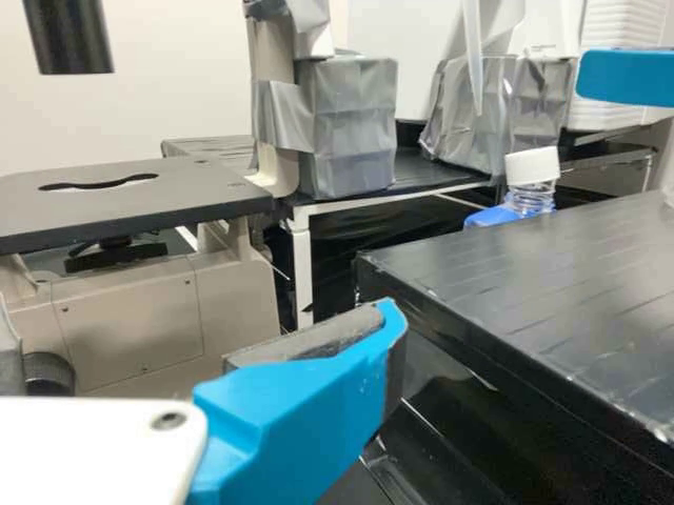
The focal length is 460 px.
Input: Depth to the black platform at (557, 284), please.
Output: 9.4in.
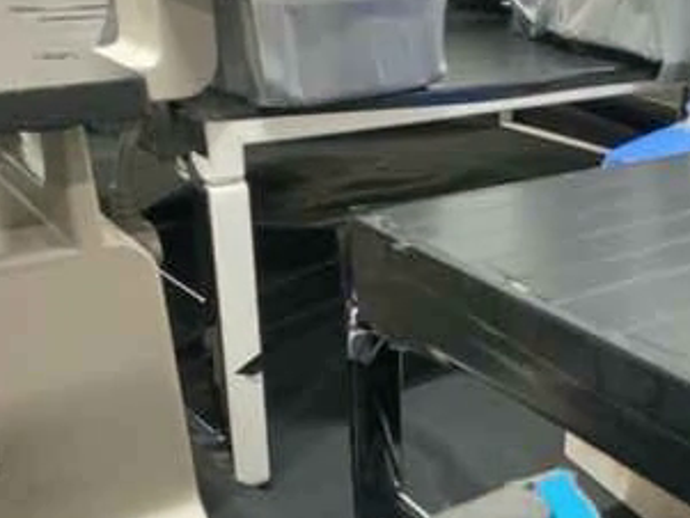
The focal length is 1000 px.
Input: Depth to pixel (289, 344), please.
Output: 21.9in.
